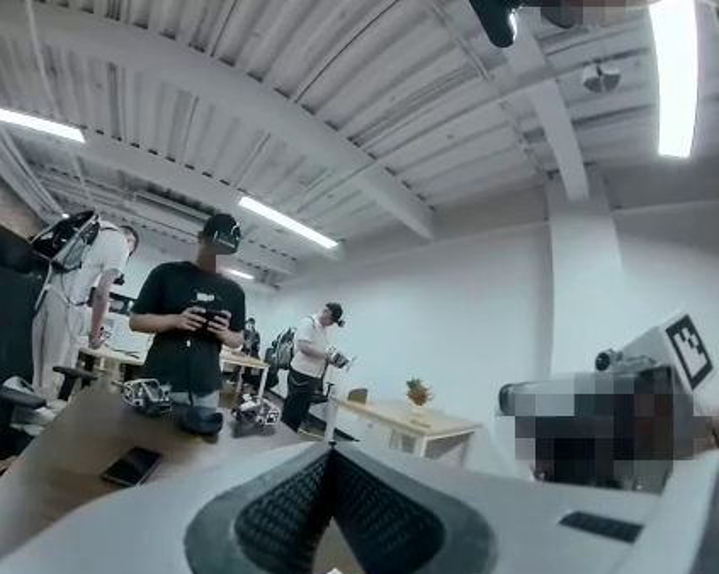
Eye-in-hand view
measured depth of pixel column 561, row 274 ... 1781 mm.
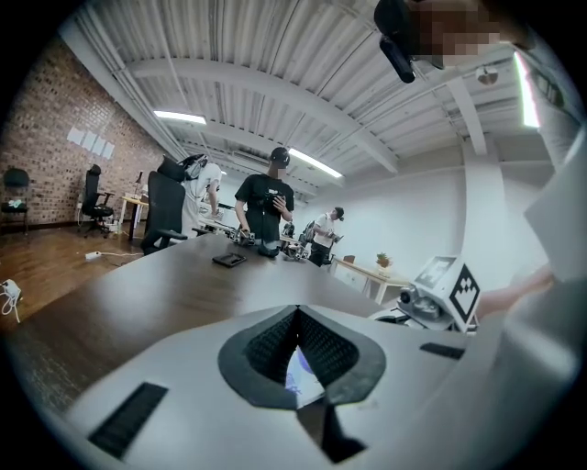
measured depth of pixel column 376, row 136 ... 1890 mm.
